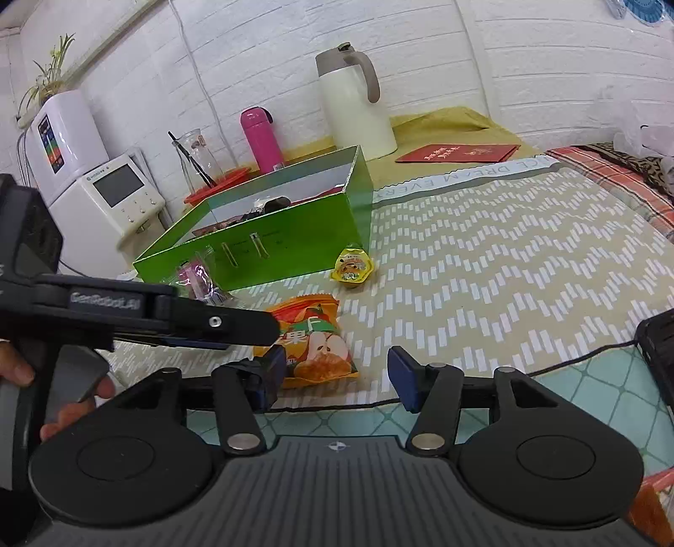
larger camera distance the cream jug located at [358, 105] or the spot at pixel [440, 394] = cream jug located at [358, 105]
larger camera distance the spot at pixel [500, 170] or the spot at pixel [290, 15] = spot at pixel [290, 15]
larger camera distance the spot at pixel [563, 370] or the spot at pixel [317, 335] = spot at pixel [317, 335]
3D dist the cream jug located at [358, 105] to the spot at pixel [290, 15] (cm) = 31.5
